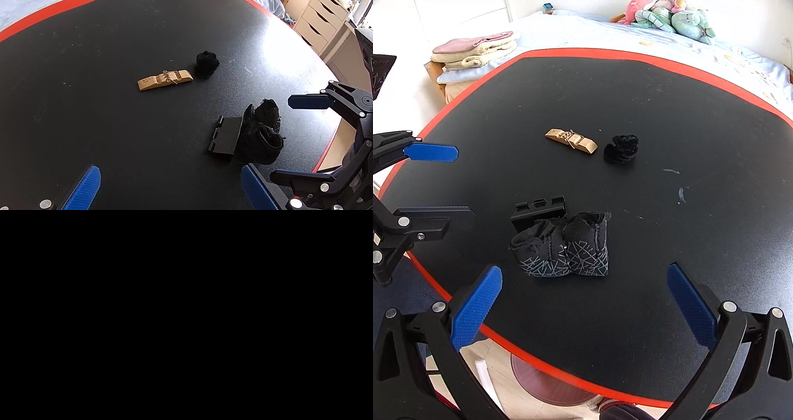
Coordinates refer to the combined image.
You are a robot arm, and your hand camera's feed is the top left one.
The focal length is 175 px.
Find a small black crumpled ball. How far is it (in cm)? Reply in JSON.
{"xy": [206, 64], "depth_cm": 18.8}
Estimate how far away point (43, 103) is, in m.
0.153
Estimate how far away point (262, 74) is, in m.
0.218
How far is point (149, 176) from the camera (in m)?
0.137
